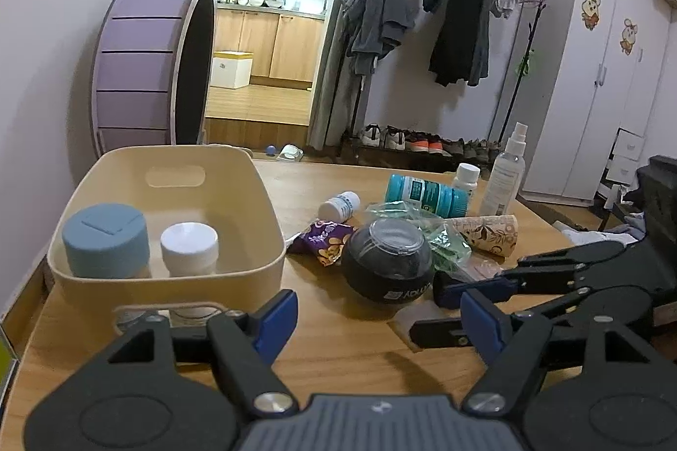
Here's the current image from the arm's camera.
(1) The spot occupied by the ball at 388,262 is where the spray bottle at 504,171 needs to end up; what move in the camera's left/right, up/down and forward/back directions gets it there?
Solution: left: 14.2 centimeters, then down: 8.2 centimeters, then back: 16.3 centimeters
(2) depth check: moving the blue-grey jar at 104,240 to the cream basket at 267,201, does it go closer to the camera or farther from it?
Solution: farther
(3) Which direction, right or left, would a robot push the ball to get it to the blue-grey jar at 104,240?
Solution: left
